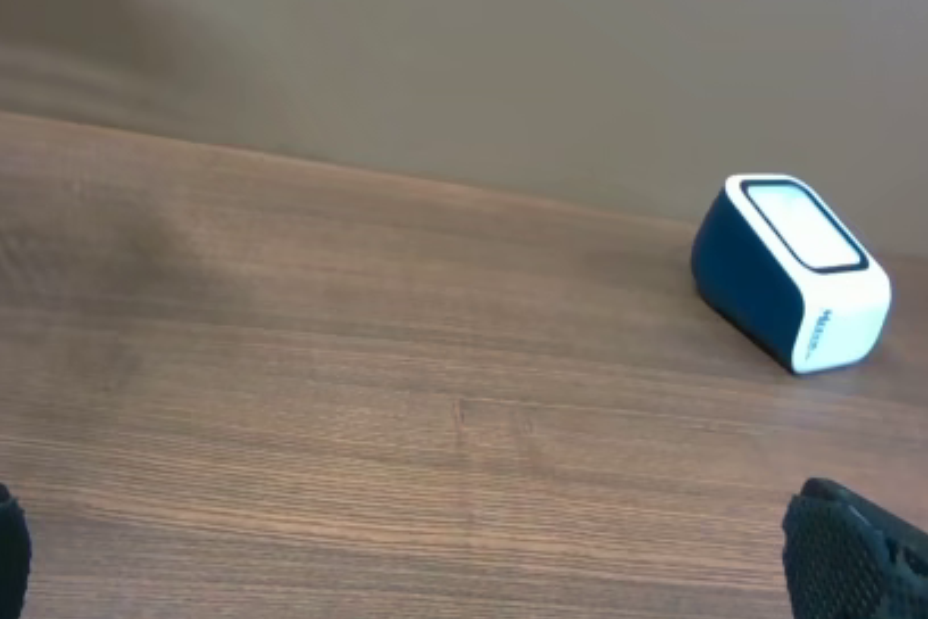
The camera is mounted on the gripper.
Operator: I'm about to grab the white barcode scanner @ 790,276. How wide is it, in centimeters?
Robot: about 13.4 centimeters
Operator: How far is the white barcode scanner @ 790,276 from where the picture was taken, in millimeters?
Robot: about 453 millimeters
